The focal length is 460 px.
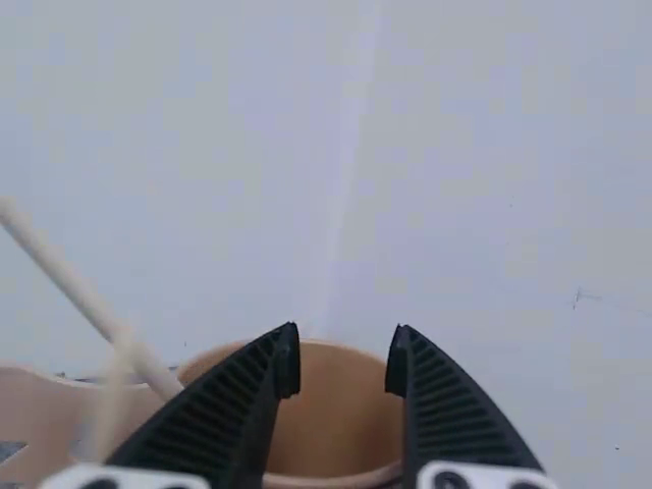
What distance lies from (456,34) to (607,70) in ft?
0.544

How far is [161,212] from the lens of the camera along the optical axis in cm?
45.3

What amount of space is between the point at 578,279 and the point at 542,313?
0.143 ft

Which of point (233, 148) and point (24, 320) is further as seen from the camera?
point (233, 148)

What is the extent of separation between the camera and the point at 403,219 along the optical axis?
53.9 centimetres

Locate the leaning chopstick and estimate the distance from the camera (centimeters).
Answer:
(71, 290), 41.7 centimeters

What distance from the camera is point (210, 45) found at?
17.41 inches

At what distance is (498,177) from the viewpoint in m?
0.455

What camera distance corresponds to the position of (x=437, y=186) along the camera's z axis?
1.664ft

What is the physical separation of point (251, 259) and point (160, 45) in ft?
0.789

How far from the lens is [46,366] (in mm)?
421

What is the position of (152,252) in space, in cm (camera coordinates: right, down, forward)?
(-18.3, 0.7, 45.8)

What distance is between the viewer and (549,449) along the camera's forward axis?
0.408 metres

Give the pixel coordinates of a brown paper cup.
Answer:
(336, 418)

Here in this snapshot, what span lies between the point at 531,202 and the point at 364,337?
0.263m

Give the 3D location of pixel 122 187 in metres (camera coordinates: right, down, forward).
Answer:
(-0.196, -0.053, 0.422)

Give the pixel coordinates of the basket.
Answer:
(36, 413)

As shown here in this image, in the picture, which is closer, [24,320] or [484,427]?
[484,427]

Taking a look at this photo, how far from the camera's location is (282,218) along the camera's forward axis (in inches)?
21.89

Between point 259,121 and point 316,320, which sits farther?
point 316,320
